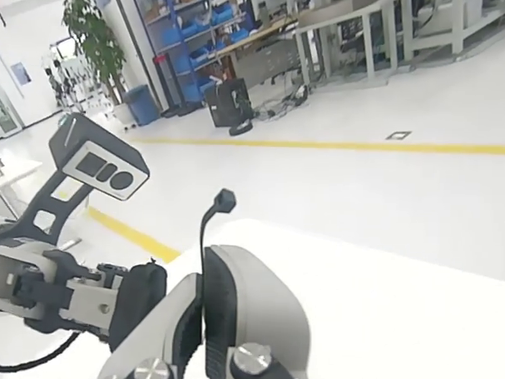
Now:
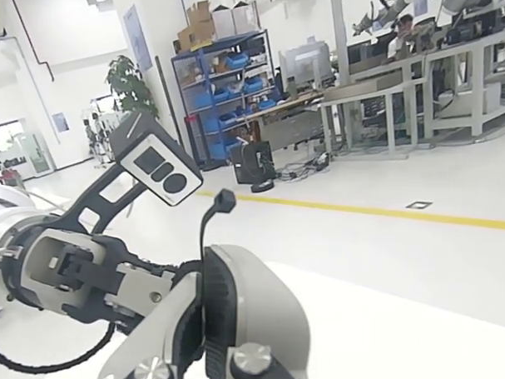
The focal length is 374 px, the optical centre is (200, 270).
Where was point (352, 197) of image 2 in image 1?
[332, 133]
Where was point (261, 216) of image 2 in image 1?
[241, 162]
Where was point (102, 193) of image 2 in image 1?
[53, 195]
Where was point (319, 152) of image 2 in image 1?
[296, 84]
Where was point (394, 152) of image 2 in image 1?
[374, 79]
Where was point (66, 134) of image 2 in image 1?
[28, 86]
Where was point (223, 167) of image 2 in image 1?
[199, 109]
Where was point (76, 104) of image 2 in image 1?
[34, 51]
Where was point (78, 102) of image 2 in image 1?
[37, 49]
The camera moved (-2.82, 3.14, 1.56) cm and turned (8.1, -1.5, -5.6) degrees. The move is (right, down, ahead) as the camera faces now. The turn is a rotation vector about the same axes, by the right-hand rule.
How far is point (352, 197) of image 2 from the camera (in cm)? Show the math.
Same point in image 1: (332, 133)
Lens distortion: small
Corrected for the turn = (332, 133) rotated by (-8.1, 1.5, 5.6) degrees = (348, 203)
Shift in y = 203 - 197 = 6 px, too small to triangulate
Depth ~ 288.4 cm
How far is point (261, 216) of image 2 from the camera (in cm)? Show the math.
Same point in image 1: (241, 162)
Lens distortion: small
Corrected for the turn = (241, 162) rotated by (-8.1, 1.5, 5.6) degrees = (257, 222)
Shift in y = 222 - 216 = 6 px, too small to triangulate
Depth ~ 313.2 cm
